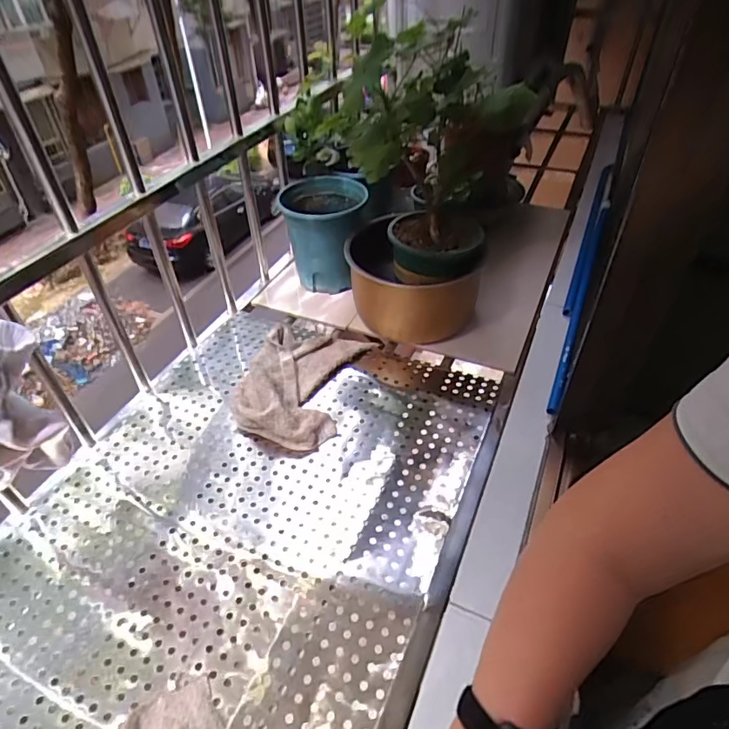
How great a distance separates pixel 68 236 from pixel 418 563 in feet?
1.835

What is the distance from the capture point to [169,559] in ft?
1.956

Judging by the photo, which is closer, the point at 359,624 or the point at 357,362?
the point at 359,624

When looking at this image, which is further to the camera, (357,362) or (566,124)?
(566,124)

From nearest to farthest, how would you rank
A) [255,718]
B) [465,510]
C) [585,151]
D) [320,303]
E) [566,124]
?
[255,718]
[465,510]
[320,303]
[585,151]
[566,124]

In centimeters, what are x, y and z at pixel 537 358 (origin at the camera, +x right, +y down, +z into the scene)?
(31.4, -1.0, 91.5)

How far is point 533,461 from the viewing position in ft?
2.205

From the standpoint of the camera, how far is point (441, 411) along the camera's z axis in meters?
0.749

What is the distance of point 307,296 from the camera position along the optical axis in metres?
0.968

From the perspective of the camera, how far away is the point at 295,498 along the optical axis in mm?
658

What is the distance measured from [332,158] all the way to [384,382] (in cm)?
43.8

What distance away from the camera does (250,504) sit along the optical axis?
652 mm

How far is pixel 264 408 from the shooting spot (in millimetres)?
691

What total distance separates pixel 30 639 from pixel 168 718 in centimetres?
18.6

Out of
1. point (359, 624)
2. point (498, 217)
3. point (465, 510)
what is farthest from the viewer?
point (498, 217)

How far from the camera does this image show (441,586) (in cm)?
56.7

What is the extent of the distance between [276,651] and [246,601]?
64 mm

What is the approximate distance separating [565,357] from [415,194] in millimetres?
433

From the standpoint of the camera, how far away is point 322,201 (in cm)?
95.4

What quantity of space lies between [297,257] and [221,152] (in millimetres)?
213

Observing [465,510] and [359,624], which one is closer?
[359,624]

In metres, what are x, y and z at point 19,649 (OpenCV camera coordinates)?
(-0.364, 0.301, 0.532)

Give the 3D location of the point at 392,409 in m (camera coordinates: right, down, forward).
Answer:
(0.043, 0.068, 0.761)
